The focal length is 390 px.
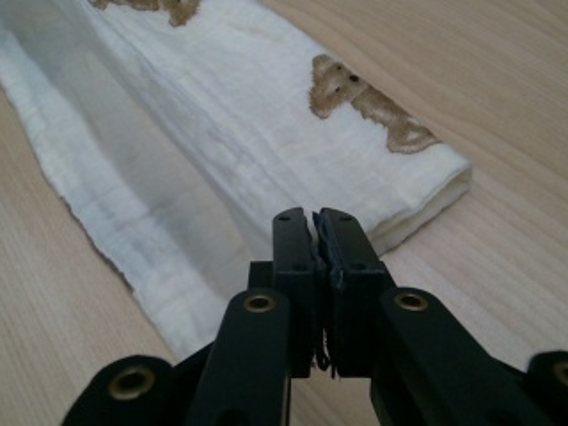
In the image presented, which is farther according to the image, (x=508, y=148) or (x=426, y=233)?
(x=508, y=148)

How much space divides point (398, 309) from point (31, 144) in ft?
0.66

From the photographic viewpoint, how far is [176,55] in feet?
0.69

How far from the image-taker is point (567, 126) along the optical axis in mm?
186

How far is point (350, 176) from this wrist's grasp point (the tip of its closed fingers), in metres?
0.07

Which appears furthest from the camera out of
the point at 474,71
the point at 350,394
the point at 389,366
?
the point at 474,71

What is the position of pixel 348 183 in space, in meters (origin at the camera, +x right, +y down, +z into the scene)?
(0.028, -0.013, 0.168)

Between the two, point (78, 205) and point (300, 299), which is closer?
point (300, 299)

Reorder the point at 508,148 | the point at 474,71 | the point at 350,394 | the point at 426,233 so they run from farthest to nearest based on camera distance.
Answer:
the point at 474,71 → the point at 508,148 → the point at 426,233 → the point at 350,394

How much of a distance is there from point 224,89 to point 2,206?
0.389ft

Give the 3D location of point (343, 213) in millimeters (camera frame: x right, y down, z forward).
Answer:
(16, 0, 102)

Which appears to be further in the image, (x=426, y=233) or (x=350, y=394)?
(x=426, y=233)

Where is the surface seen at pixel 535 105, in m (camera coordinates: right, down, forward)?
(0.126, -0.054, 0.193)

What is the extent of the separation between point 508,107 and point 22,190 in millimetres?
240

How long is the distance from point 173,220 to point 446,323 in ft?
0.42

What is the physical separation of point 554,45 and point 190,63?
0.20m

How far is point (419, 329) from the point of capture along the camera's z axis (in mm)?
62

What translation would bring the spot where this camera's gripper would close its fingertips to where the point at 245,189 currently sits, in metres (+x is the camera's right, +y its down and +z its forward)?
(-0.024, -0.017, 0.055)

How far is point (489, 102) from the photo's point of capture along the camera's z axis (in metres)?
0.20

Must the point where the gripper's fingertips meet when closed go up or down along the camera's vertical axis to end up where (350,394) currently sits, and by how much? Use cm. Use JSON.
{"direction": "down", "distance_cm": 5.6}

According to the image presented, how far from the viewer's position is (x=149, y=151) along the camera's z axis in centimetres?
18.5

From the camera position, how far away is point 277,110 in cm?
19.0

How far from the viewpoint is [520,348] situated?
137mm

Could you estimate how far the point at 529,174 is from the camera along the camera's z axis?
17.3cm

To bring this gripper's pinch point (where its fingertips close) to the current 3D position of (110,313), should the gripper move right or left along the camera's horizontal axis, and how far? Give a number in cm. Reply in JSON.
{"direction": "left", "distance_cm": 7.5}

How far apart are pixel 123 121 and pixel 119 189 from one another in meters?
0.04

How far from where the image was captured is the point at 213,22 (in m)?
0.22
